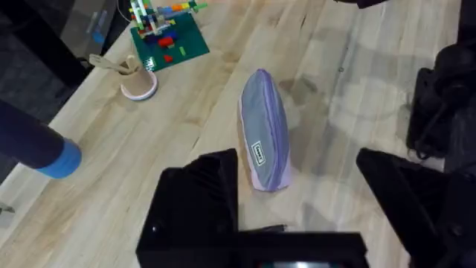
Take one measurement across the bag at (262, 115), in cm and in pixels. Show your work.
Actual size: about 22.2 cm
Opposite edges: (256, 72), (274, 190)
Size in pixels = sqrt((274 - 256)^2 + (190 - 72)^2) = 119 px
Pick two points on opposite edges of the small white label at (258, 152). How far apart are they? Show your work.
Actual size: about 3.7 cm
Opposite edges: (255, 143), (262, 164)
Size in pixels = sqrt((262 - 255)^2 + (164 - 143)^2) = 22 px
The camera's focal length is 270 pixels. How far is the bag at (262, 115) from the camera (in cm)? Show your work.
Distance = focal length * actual size / size in pixels = 270 * 22.2 / 119 = 50.4 cm
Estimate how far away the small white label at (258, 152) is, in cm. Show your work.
Distance = focal length * actual size / size in pixels = 270 * 3.7 / 22 = 45.4 cm
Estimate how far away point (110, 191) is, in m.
0.510
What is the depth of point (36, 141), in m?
0.438
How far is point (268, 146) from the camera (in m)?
0.443
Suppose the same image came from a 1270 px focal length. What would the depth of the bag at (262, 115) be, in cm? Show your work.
Distance = focal length * actual size / size in pixels = 1270 * 22.2 / 119 = 236.9 cm
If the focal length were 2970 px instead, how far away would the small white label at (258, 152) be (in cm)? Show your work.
Distance = focal length * actual size / size in pixels = 2970 * 3.7 / 22 = 499.5 cm
